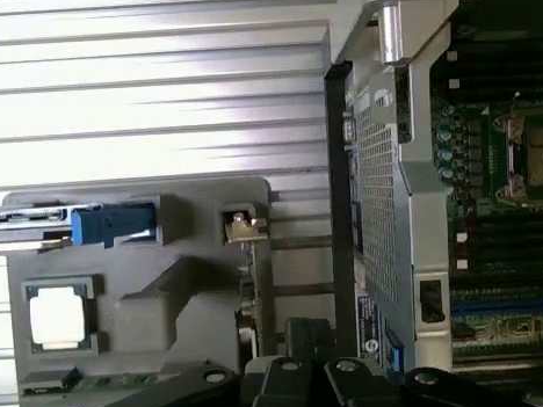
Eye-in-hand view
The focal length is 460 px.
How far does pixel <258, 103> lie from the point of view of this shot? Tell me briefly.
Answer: 37.0 centimeters.
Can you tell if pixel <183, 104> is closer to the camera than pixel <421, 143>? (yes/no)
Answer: no
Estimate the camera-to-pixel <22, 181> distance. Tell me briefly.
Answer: Somewhere near 37.1 centimeters.
